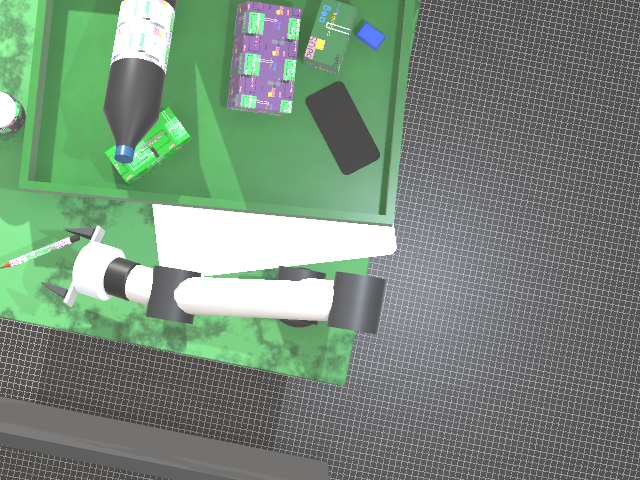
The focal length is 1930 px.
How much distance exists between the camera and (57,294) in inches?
123.57

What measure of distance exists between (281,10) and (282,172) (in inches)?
10.37

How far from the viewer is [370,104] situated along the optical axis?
315.0cm

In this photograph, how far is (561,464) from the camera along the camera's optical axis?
386.9 centimetres

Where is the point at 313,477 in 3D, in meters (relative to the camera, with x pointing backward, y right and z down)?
(-3.383, -0.011, 0.417)

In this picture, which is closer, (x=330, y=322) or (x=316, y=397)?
(x=330, y=322)

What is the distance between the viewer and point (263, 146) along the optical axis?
10.322 feet

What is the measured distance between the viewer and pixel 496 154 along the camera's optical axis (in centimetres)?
390.0

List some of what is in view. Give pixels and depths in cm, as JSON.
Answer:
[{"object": "box", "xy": [264, 58], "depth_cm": 308.0}]

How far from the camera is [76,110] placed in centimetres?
314.9

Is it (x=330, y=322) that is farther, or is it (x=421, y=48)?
(x=421, y=48)

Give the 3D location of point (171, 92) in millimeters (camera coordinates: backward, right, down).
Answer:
(-3151, -243, -241)

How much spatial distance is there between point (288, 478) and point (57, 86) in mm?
759

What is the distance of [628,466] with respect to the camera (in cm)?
386.9

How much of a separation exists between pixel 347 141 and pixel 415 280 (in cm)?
80.1

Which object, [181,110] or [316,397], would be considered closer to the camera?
[181,110]

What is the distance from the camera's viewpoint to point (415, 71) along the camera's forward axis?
153.87 inches

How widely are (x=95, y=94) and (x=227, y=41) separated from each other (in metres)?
0.232
